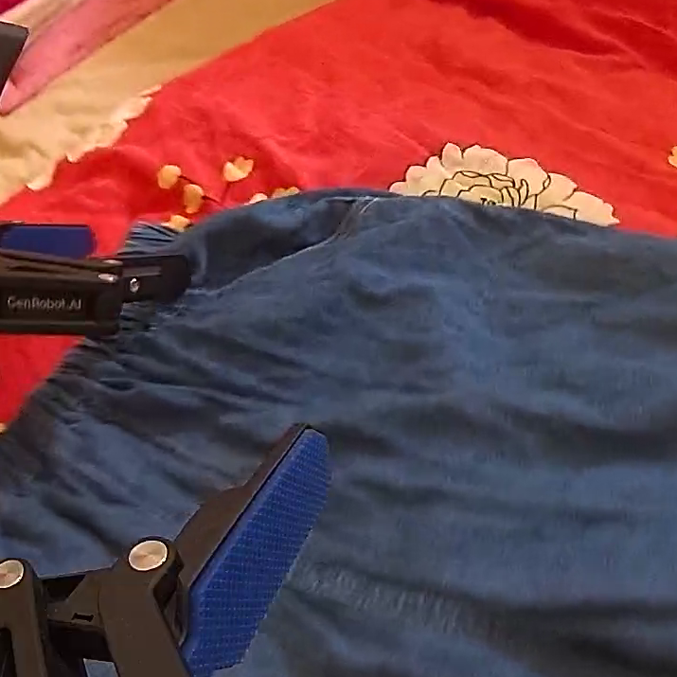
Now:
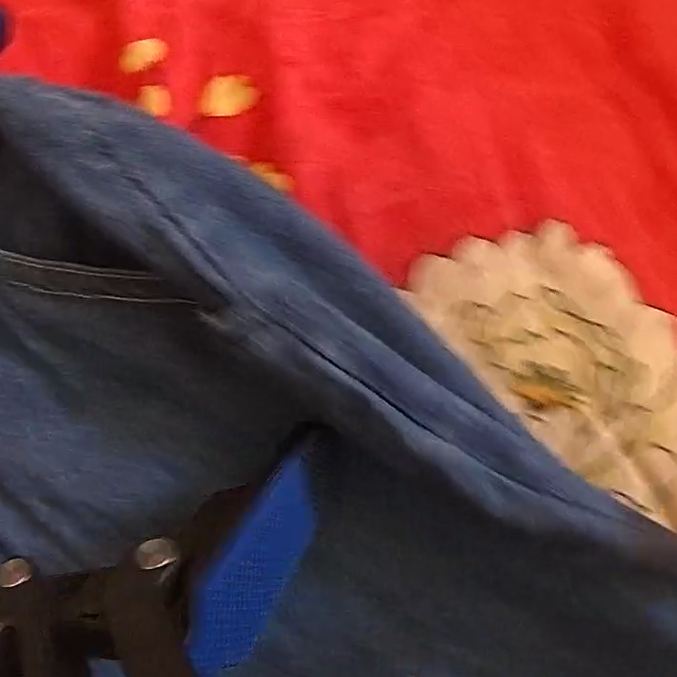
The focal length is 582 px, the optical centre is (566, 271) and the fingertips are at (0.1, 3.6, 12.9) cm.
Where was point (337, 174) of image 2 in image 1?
[323, 174]
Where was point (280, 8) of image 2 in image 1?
[242, 118]
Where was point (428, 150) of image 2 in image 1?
[367, 144]
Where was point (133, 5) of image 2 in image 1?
[138, 158]
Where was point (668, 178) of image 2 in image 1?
[499, 107]
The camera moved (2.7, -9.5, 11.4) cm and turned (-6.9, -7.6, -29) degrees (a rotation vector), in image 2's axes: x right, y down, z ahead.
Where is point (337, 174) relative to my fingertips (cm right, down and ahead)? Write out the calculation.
Same point in image 1: (323, 174)
Lens distortion: significant, but it mostly cancels in the depth
Without the rotation = (323, 174) rotated by (6.9, 7.6, 29) degrees = (492, 20)
Parallax in x = 492 - 337 = 155 px
Pixels from centre = 492 - 566 = -74 px
Depth = (focal length * move right - pixels from centre * move ahead) / parallax = (582 * 2.7 - (-74) * 11.4) / 155 = (1571.4 - (-843.6)) / 155 = 2415 / 155 = 15.6 cm
Right of the camera ≈ -6.5 cm
Down from the camera ≈ -2.8 cm
Offset = (right, down, depth) - fingertips = (-6.5, -2.8, 15.6) - (0.1, 3.6, 12.9) = (-6.6, -6.4, 2.7) cm
Would the fingertips close on that exact spot? no
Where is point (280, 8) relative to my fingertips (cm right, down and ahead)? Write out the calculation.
Same point in image 1: (242, 118)
Lens distortion: significant, but it mostly cancels in the depth
Without the rotation = (242, 118) rotated by (6.9, 7.6, 29) degrees = (449, -68)
Parallax in x = 449 - 280 = 169 px
Pixels from centre = 449 - 566 = -117 px
Depth = (focal length * move right - pixels from centre * move ahead) / parallax = (582 * 2.7 - (-117) * 11.4) / 169 = (1571.4 - (-1333.8)) / 169 = 2905.2 / 169 = 17.2 cm
Right of the camera ≈ -10.0 cm
Down from the camera ≈ -9.3 cm
Offset = (right, down, depth) - fingertips = (-10.0, -9.3, 17.2) - (0.1, 3.6, 12.9) = (-10.1, -12.9, 4.3) cm
Would the fingertips close on that exact spot? no
